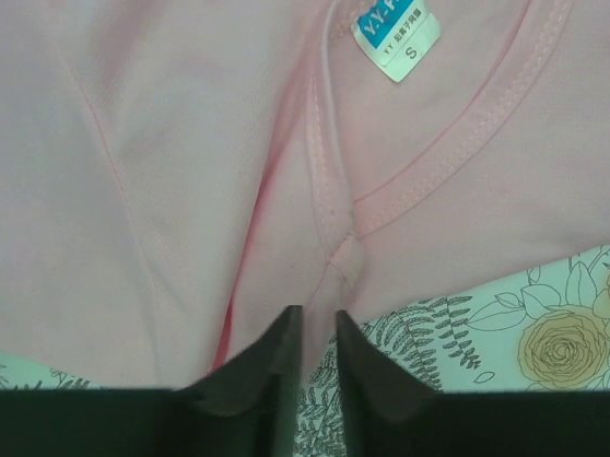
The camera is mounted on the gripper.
Check whether the end effector's approach axis comes within 27 mm of the label at <396, 32>. -> no
Estimate the camera's range to the label at <396, 32>. Answer in a sentence. -> The camera's distance to the label at <396, 32> comes out to 158 mm.
